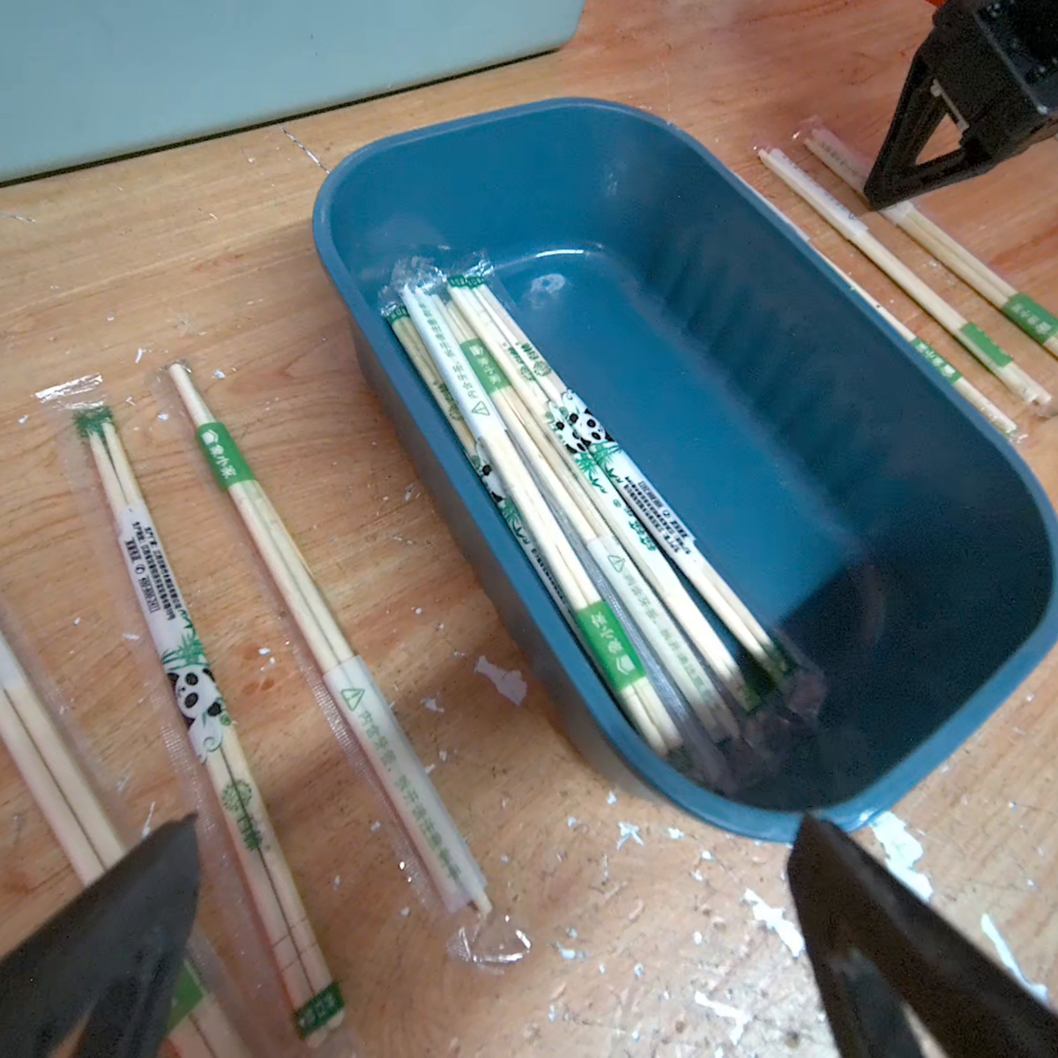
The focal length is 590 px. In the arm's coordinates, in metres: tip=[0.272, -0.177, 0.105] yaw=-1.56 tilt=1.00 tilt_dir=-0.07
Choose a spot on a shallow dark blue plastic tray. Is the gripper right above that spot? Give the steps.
Shallow dark blue plastic tray: pixel (864, 509)
Going straight down, the gripper lands at: (451, 863)
Error right in the image ≈ 0.156 m
Error up in the image ≈ 0.112 m
Image right, in the arm's axes = (cos(yaw), sin(yaw)) = (cos(-1.56), sin(-1.56)) = (0.011, -1.000)
Image up, in the arm's axes = (-sin(yaw), cos(yaw)) = (1.000, 0.011)
Move = error right × image right + error up × image up = 0.156 × (0.011, -1.000) + 0.112 × (1.000, 0.011) = (0.114, -0.155) m
Target = tip + move = (0.272, -0.177) + (0.114, -0.155) = (0.386, -0.332) m
Length of the move = √(0.114² + (-0.155)²) = 0.192 m
Lined up (within 0.02 m)? 0.192 ≥ 0.02, so no
